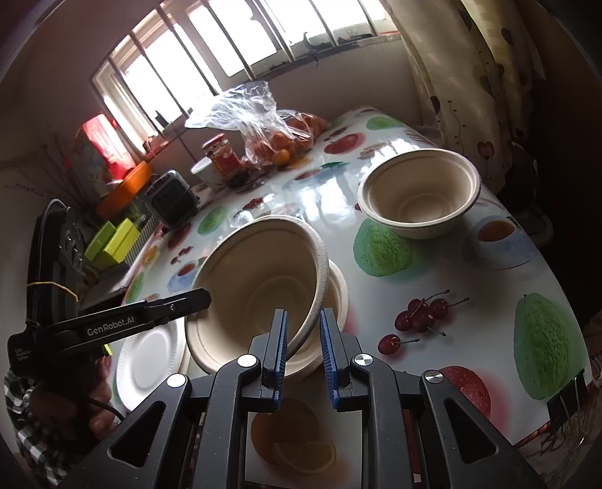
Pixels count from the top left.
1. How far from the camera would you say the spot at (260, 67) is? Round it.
Approximately 56cm.
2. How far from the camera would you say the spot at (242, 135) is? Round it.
Approximately 51cm.
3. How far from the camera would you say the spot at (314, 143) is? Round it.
Approximately 52cm.
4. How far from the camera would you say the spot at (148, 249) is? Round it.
Approximately 58cm.
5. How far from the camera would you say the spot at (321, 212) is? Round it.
Approximately 33cm.
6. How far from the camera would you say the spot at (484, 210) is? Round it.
Approximately 19cm.
